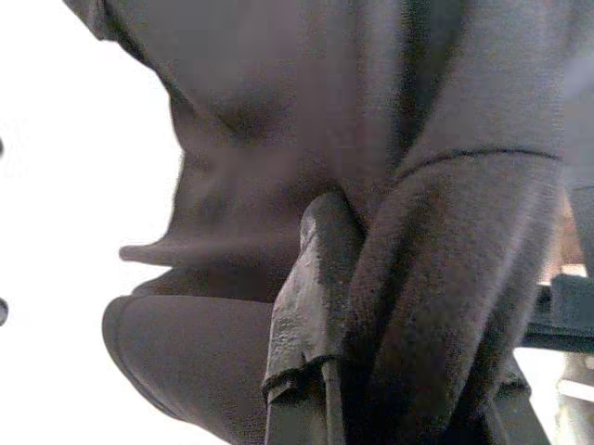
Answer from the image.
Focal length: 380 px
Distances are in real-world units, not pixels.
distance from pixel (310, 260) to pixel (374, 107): 2.9 centimetres.
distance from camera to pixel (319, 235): 7.1 centimetres.
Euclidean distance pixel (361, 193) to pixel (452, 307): 2.6 centimetres.
